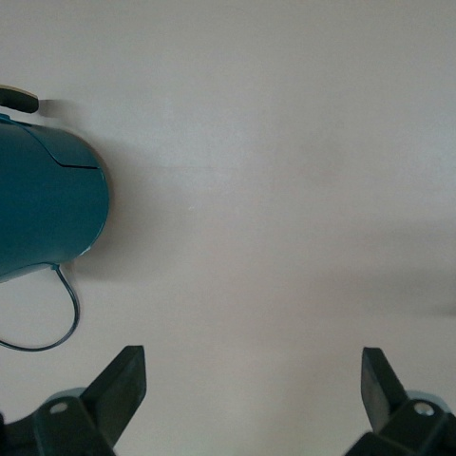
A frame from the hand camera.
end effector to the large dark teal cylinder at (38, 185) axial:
0.30 m
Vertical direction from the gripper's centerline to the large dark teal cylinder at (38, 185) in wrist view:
up
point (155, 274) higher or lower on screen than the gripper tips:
higher
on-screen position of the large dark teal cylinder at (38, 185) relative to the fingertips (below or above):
above
